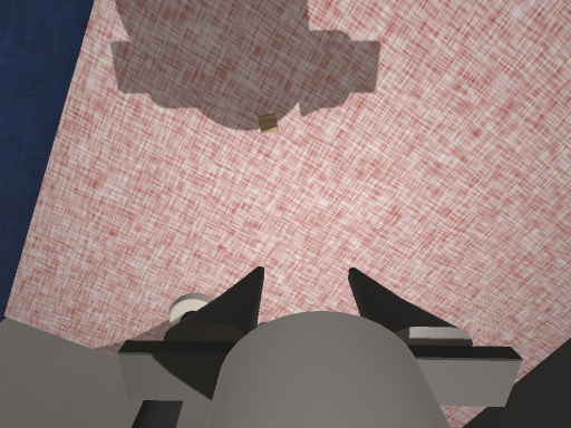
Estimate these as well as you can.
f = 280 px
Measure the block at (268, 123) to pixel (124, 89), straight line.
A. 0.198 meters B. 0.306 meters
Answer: A
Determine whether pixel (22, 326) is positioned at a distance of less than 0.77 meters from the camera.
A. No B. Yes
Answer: A
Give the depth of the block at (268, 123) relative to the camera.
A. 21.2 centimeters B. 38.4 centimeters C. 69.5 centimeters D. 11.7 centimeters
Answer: B
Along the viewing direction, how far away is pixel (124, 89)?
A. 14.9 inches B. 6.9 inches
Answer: A
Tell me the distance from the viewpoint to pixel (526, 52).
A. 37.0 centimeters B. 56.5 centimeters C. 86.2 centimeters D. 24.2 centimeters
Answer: A
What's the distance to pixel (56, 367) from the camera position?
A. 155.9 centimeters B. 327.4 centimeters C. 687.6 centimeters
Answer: A
